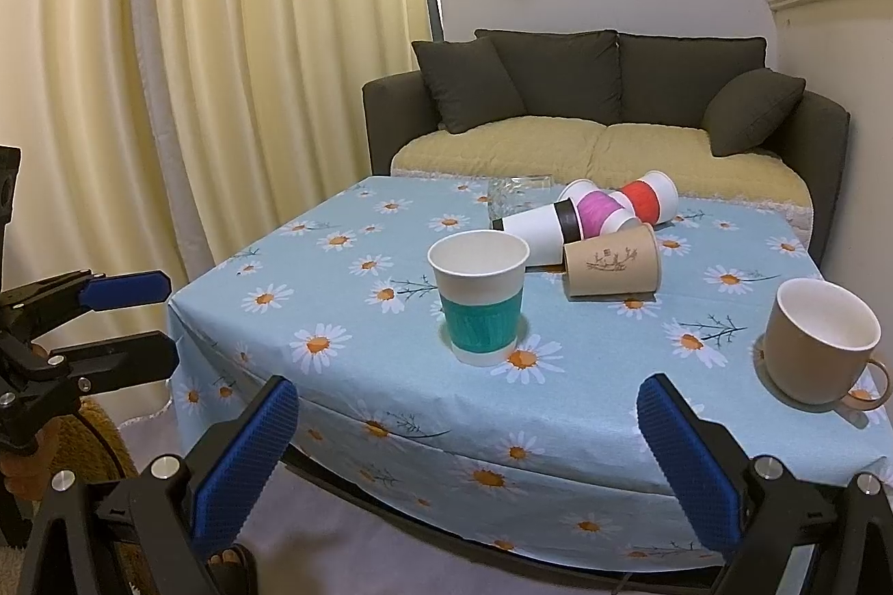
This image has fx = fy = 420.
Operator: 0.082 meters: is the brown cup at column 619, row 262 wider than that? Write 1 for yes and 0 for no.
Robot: 0
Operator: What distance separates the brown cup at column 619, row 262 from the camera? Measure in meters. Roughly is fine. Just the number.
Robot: 0.37
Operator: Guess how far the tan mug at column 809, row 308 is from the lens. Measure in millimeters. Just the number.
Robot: 257
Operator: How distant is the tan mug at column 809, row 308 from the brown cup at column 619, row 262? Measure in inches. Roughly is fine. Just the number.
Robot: 7
